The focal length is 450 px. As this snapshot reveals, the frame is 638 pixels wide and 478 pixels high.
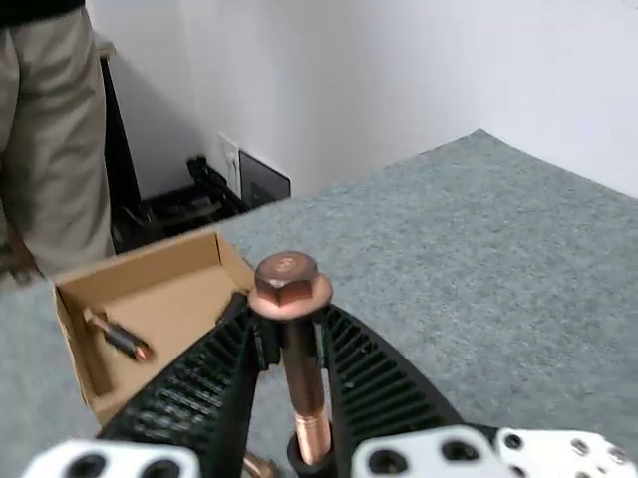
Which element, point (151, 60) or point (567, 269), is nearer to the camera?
point (567, 269)

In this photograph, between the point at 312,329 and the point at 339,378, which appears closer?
the point at 339,378

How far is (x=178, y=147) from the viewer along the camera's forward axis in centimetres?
155.7

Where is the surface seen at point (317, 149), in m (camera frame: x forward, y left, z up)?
(1.005, -0.024, 0.185)

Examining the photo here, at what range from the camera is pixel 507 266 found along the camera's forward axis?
438mm

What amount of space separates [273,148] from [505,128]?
661 millimetres

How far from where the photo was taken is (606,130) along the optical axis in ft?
1.710

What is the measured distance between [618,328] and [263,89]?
923 millimetres

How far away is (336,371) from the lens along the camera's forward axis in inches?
3.99

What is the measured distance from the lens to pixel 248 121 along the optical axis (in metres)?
1.236

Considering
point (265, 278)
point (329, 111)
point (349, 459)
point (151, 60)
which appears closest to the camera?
point (349, 459)

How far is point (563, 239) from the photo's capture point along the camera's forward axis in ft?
1.511

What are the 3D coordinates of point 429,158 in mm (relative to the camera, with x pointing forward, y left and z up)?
(605, -164, 99)

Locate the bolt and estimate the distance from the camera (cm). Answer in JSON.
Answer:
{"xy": [301, 373], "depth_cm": 13.2}

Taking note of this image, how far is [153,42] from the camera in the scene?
135.9 centimetres

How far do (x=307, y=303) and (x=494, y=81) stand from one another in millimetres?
594

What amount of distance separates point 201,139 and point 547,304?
1360 mm

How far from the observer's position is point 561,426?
0.315 metres
